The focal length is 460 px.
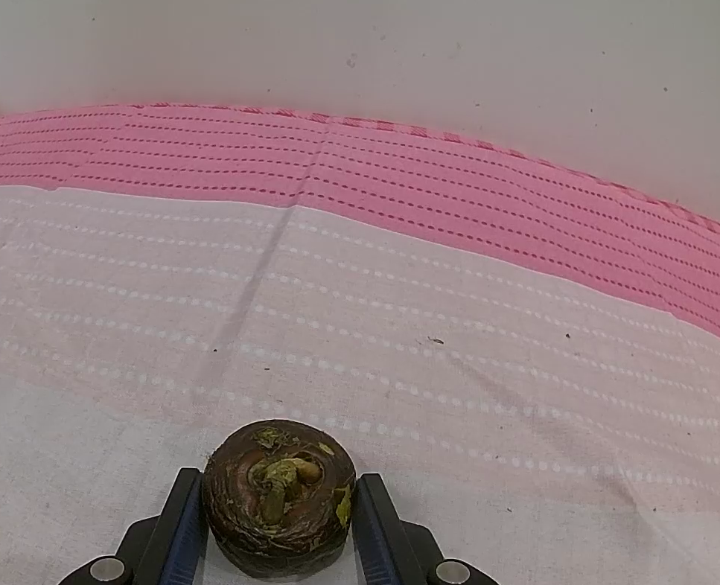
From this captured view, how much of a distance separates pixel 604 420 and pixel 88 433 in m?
0.192

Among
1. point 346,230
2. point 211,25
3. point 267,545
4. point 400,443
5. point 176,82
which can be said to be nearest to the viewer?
point 267,545

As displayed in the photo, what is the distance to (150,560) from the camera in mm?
68

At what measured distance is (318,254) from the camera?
0.678 feet

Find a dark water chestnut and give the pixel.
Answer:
(277, 504)

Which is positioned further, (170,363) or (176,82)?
(176,82)

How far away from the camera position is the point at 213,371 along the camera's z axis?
0.487 feet

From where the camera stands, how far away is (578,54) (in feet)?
0.979

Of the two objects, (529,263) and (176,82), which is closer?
(529,263)

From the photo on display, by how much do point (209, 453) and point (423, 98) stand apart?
308 mm

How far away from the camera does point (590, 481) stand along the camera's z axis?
14.0cm

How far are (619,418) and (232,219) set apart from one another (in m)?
0.199

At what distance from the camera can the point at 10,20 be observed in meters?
0.278

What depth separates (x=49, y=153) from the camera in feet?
0.879

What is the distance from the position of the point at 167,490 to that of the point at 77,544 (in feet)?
0.105

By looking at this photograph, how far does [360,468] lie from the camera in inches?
5.15

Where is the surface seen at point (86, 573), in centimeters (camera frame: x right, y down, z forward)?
(-4.8, 5.0, 6.0)

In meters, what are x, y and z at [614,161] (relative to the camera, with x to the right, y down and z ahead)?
(0.225, -0.120, 0.346)

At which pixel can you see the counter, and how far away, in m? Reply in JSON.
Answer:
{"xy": [350, 323], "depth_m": 0.177}
